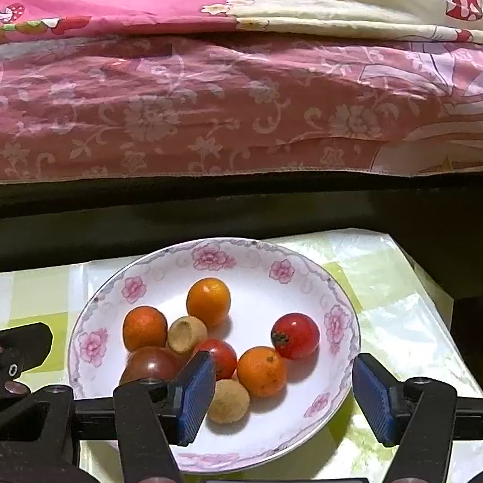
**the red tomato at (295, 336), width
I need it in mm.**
30 millimetres.

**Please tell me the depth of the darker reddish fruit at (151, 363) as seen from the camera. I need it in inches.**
8.9 inches.

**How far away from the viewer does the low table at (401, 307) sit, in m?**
0.312 metres.

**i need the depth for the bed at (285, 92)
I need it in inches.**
12.5 inches.

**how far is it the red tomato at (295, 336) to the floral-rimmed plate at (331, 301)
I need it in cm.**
4.3 centimetres.

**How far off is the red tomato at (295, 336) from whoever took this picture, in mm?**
254 millimetres.

